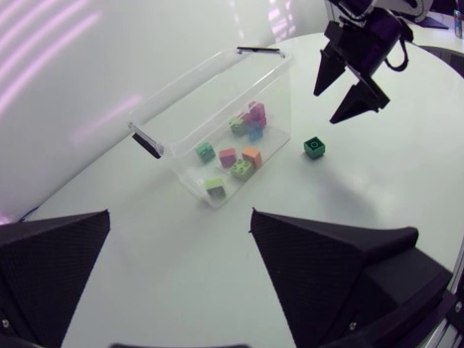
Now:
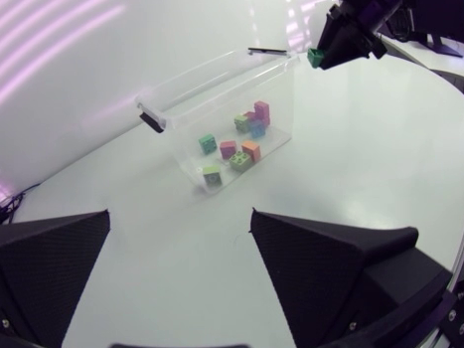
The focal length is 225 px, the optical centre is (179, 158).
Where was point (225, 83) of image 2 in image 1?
[216, 86]
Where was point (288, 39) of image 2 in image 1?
[271, 26]
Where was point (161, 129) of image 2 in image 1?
[159, 155]
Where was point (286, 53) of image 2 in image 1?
[279, 51]
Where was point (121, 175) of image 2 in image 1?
[120, 192]
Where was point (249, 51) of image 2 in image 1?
[239, 50]
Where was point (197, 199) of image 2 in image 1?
[202, 213]
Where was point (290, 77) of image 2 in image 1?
[286, 77]
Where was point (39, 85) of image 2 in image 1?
[22, 107]
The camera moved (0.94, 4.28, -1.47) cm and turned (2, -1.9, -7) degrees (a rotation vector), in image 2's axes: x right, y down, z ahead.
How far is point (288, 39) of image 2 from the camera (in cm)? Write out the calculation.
Same point in image 1: (271, 26)
Lens distortion: too large to triangulate
Depth by eye ≈ 86.4 cm
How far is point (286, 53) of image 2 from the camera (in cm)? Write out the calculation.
Same point in image 1: (279, 51)
Lens distortion: too large to triangulate
Depth by eye ≈ 35.8 cm
